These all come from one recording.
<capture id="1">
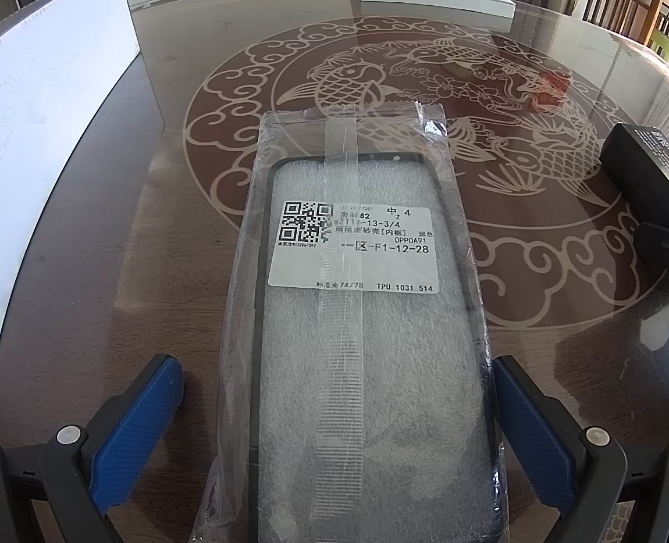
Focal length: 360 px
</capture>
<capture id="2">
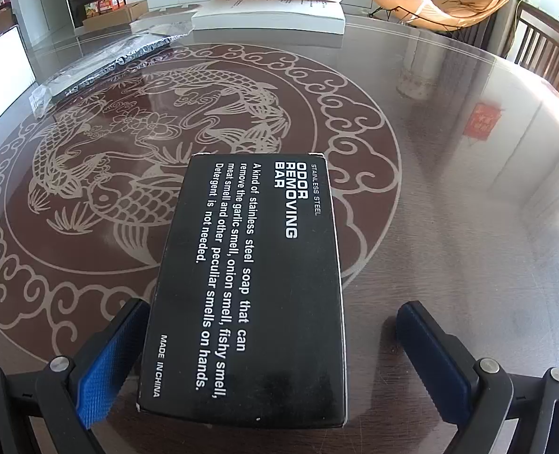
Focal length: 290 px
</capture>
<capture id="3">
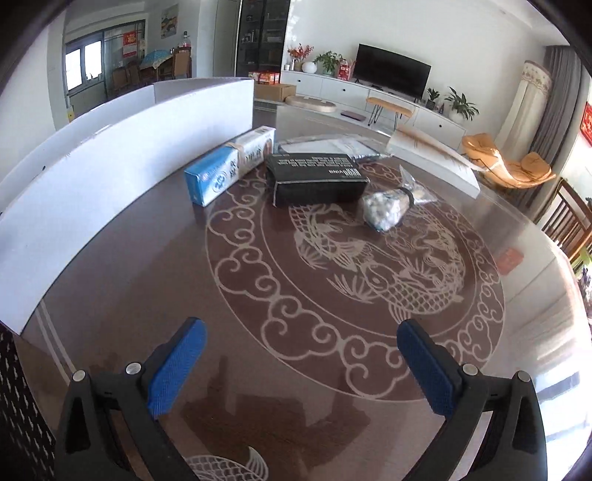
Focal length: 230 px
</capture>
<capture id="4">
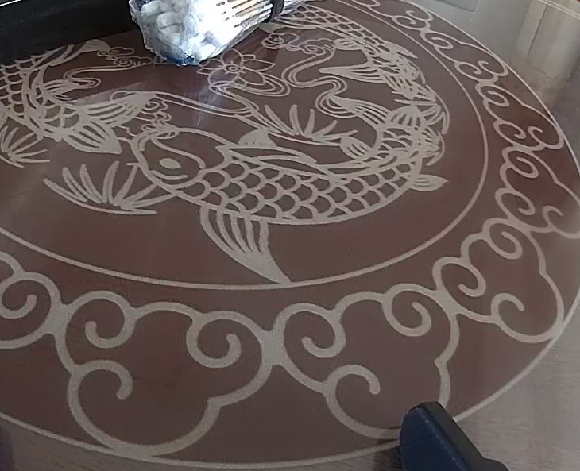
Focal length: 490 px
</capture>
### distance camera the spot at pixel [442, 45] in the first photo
Maybe 256 mm.

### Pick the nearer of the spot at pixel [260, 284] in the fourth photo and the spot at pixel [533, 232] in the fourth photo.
Closer: the spot at pixel [260, 284] in the fourth photo

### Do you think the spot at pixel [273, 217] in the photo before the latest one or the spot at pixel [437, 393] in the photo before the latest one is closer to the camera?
The spot at pixel [437, 393] in the photo before the latest one is nearer.

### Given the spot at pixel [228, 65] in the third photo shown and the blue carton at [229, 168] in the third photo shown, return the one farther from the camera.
My answer is the spot at pixel [228, 65] in the third photo shown.

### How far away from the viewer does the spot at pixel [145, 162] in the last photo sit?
Approximately 162 mm.

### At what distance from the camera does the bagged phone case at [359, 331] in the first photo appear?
109 mm or so.

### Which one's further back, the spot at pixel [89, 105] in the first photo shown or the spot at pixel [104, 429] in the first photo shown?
The spot at pixel [89, 105] in the first photo shown.

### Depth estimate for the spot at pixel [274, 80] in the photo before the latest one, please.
Roughly 2266 mm from the viewpoint.

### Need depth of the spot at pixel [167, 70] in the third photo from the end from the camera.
It's roughly 240 mm from the lens.

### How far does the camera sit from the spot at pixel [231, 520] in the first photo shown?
I'd estimate 79 mm.

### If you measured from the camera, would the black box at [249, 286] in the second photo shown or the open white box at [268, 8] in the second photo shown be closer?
The black box is closer to the camera.

